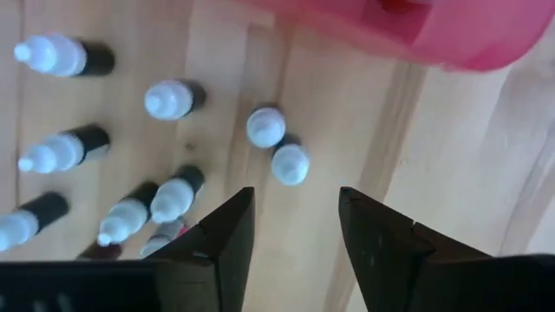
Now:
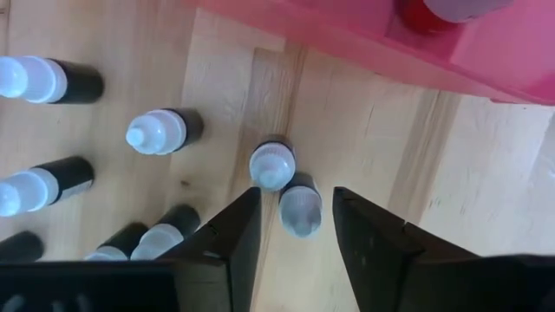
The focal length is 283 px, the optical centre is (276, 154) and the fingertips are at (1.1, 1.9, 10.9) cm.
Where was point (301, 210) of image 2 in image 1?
[291, 162]
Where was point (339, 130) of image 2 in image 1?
[324, 97]
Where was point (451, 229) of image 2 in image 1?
[418, 182]
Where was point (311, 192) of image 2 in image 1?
[300, 149]
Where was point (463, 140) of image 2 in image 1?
[430, 104]
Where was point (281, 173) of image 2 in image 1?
[273, 134]
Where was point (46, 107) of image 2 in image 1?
[67, 79]
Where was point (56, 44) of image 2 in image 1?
[69, 22]
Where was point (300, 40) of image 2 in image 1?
[288, 16]
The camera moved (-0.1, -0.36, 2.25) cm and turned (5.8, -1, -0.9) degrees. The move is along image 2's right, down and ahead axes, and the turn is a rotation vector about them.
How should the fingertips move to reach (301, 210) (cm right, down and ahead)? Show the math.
Same point in image 1: (291, 162)
Lens distortion: small
Without the rotation = (291, 162) rotated by (-5.8, 1, 0.9) degrees = (296, 191)
Shift in y = 191 − 210 = -19 px
Pixels from centre = 191 − 154 = 37 px
Depth = (focal length × move down − pixels from centre × move ahead) / shift = (283 × (-0.36) − 37 × 2.25) / (-19) = (-101.88 − 83.25) / (-19) = -185.13 / (-19) = 9.7 cm
Right of the camera = (x − centre x) × depth / focal length = (301 − 276) × 9.7 / 283 = 0.9 cm
Down from the camera = (y − centre y) × depth / focal length = (210 − 154) × 9.7 / 283 = 1.9 cm
Offset = (right, down, depth) − fingertips = (0.9, 1.9, 9.7) − (1.1, 1.9, 10.9) = (-0.2, 0.0, -1.2) cm
Between the fingers? yes
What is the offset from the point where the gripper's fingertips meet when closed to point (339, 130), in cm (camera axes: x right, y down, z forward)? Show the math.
Same point in image 1: (324, 97)
Lens distortion: small
Without the rotation = (324, 97) rotated by (-5.8, 1, 0.9) degrees = (329, 127)
Shift in x = 329 − 339 = -10 px
Pixels from centre = 329 − 276 = 53 px
Depth = (focal length × move right − pixels from centre × move ahead) / shift = (283 × (-0.1) − 53 × 2.25) / (-10) = (-28.3 − 119.25) / (-10) = -147.55 / (-10) = 14.8 cm
Right of the camera = (x − centre x) × depth / focal length = (339 − 276) × 14.8 / 283 = 3.3 cm
Down from the camera = (y − centre y) × depth / focal length = (130 − 154) × 14.8 / 283 = -1.3 cm
Offset = (right, down, depth) − fingertips = (3.3, -1.3, 14.8) − (1.1, 1.9, 10.9) = (2.2, -3.2, 3.9) cm
Between the fingers? no
